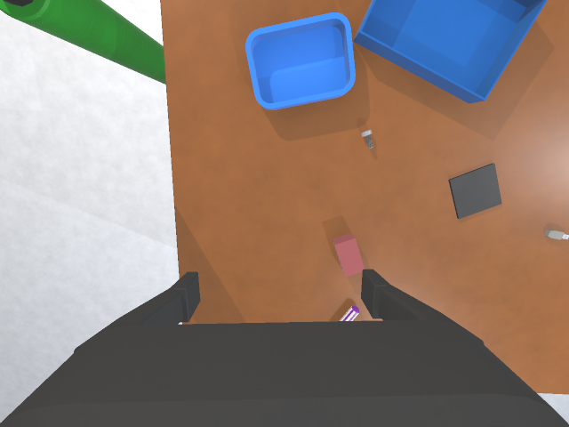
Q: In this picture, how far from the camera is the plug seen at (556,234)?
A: 0.449 m
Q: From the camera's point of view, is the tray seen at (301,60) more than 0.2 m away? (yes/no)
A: yes
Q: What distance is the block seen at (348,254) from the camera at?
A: 0.443 m
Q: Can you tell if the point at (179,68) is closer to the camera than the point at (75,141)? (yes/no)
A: yes
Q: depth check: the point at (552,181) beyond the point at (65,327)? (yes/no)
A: no
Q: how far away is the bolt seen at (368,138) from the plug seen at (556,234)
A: 0.370 m
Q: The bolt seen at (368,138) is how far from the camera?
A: 0.406 m
